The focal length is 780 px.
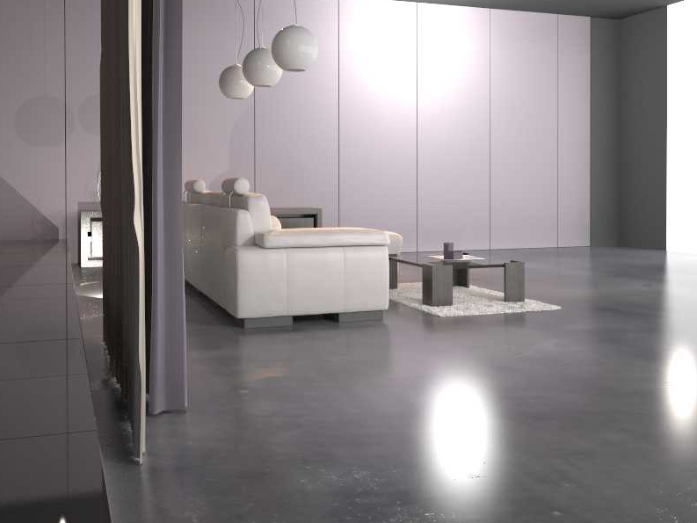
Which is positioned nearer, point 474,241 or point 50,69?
point 50,69

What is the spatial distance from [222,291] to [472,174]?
5539mm

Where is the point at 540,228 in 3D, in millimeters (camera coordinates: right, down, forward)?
(2460, -432, 10005)

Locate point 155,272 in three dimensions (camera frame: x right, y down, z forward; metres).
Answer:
(-0.67, 0.04, 2.69)

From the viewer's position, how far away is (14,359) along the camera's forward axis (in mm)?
2296

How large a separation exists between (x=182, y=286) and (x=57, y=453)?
128cm

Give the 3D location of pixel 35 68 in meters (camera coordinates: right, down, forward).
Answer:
(-3.19, -1.96, 7.73)

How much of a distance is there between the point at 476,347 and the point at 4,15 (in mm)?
6197

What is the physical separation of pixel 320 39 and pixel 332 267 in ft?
16.2

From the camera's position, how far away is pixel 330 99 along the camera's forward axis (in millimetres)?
8859

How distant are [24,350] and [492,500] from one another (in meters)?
1.46

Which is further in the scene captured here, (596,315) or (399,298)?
(399,298)

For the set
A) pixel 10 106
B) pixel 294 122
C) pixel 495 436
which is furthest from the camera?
pixel 294 122

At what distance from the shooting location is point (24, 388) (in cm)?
196

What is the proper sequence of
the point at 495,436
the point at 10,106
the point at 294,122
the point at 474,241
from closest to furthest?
the point at 495,436 → the point at 10,106 → the point at 294,122 → the point at 474,241

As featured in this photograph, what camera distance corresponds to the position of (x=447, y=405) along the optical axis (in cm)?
292

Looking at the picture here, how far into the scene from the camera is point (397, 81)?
913cm

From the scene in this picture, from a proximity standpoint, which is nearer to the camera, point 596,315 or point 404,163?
point 596,315

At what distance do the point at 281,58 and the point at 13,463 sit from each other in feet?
12.6

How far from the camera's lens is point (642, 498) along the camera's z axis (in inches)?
81.8

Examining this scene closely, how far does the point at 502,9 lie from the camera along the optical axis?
9.52 meters

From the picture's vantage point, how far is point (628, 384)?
10.6 feet

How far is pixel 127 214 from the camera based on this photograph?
8.19 feet
